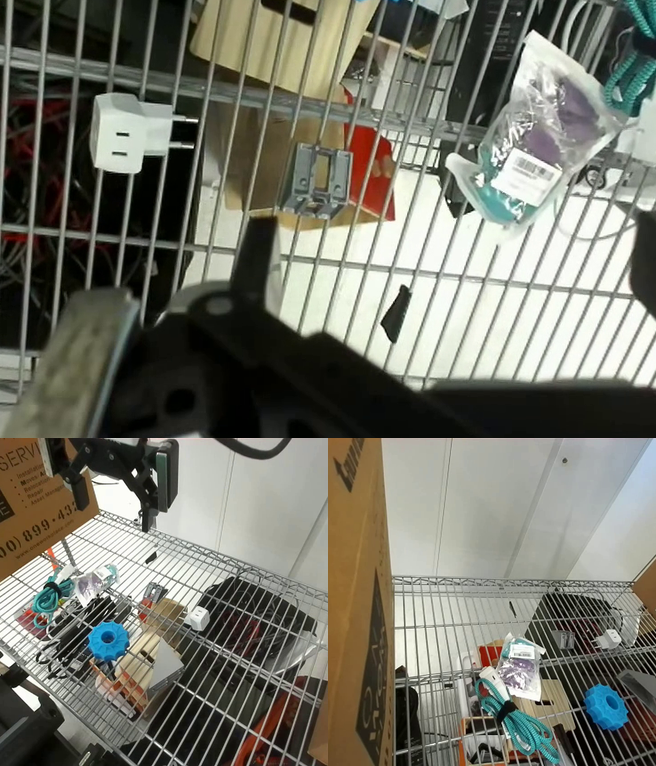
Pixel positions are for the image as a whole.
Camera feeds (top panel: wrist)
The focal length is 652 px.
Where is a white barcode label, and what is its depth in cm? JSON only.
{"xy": [528, 176], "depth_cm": 46.5}
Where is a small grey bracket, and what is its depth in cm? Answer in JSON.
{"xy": [316, 180], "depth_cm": 45.9}
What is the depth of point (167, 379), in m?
0.11
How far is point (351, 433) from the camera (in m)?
0.08
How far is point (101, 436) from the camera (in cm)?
8.5
